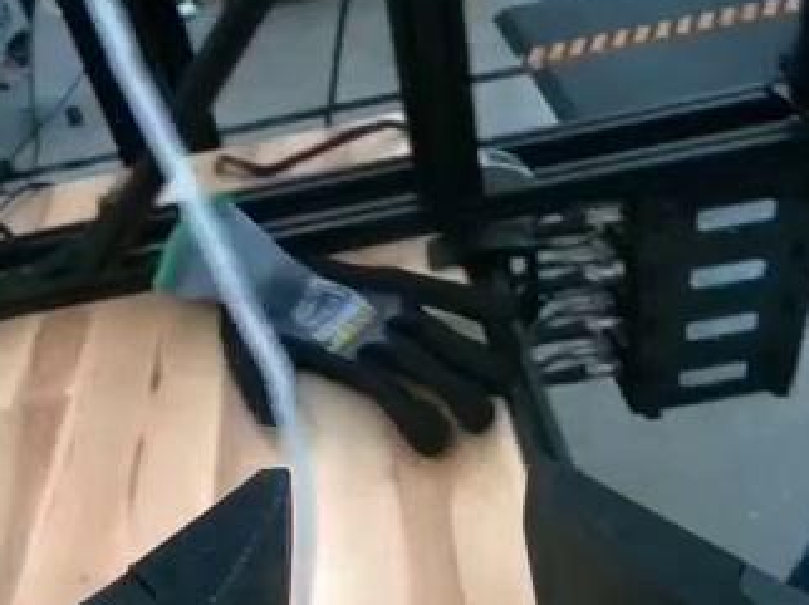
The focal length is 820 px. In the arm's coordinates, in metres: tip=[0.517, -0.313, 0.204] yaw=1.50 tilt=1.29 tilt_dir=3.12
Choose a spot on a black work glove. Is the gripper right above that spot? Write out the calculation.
Black work glove: at (363, 332)
Where the gripper would land: below the picture
Offset right in the picture ≈ -0.027 m
Offset up in the picture ≈ 0.272 m
Picture right, in the arm's axes = (cos(yaw), sin(yaw)) = (cos(1.50), sin(1.50)) = (0.071, 0.997)
Picture up, in the arm's axes = (-sin(yaw), cos(yaw)) = (-0.997, 0.071)
Move = offset right × picture right + offset up × picture up = -0.027 × (0.071, 0.997) + 0.272 × (-0.997, 0.071) = (-0.273, -0.008) m
New position = tip + move = (0.517, -0.313) + (-0.273, -0.008) = (0.244, -0.321) m
Length of the move = √((-0.273)² + (-0.008)²) = 0.273 m
Lined up (within 0.02 m)? 0.273 ≥ 0.02, so no
